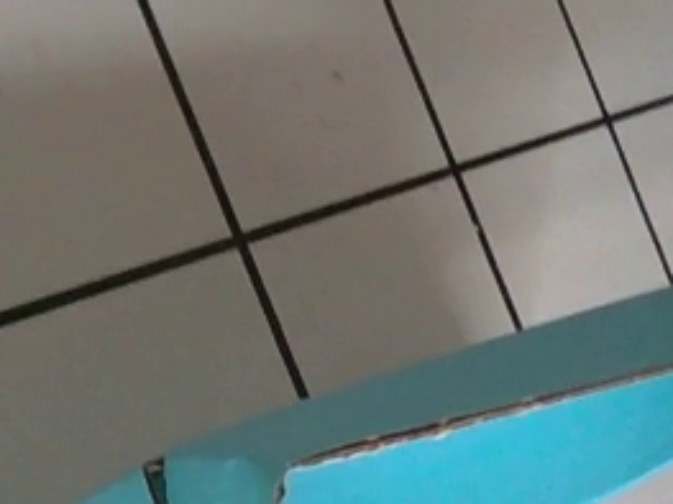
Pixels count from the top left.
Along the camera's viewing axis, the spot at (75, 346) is 0.257 m out.
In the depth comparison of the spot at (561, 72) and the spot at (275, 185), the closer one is the spot at (275, 185).
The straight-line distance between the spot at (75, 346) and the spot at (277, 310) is 0.066 m.
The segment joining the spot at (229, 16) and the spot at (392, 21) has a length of 0.072 m.
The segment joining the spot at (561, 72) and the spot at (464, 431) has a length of 0.316 m.
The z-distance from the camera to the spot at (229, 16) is 0.321 m.
